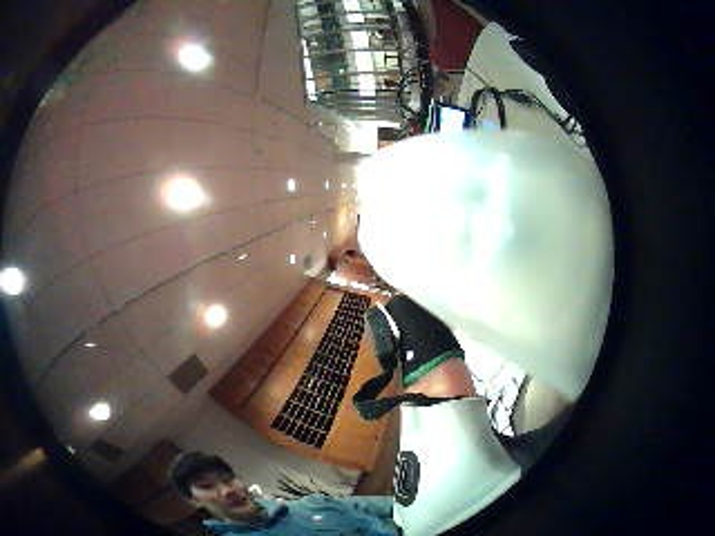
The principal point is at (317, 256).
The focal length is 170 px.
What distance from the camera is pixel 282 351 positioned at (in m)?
3.156

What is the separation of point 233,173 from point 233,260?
1.226m

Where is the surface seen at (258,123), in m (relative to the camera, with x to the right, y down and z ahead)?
(-0.877, -1.963, 2.082)

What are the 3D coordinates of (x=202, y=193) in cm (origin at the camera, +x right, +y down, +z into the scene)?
(-132.9, -72.9, 169.8)

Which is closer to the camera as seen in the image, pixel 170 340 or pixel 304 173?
pixel 170 340

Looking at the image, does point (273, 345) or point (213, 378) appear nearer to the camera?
point (213, 378)

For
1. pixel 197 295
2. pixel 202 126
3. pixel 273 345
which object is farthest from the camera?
pixel 273 345

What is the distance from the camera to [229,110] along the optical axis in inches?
62.72

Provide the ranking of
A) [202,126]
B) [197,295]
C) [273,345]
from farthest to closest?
[273,345] > [197,295] > [202,126]

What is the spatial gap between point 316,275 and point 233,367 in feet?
11.144

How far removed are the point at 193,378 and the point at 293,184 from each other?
3.874 m

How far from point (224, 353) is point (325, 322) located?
223.7 centimetres

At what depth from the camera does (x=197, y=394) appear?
1.954m

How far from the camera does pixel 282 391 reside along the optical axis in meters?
2.440

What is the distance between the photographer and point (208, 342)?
2.168m

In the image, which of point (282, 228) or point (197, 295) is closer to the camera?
point (197, 295)

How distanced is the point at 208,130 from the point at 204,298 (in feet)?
6.882

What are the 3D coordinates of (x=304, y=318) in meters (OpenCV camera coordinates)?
(-0.286, 1.453, 3.889)

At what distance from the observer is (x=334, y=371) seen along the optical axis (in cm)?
284.0

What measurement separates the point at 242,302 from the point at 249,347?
3.620 ft

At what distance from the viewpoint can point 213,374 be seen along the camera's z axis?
226.9 centimetres

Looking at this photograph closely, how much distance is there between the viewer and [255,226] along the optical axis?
2656mm

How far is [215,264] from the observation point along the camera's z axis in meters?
2.109
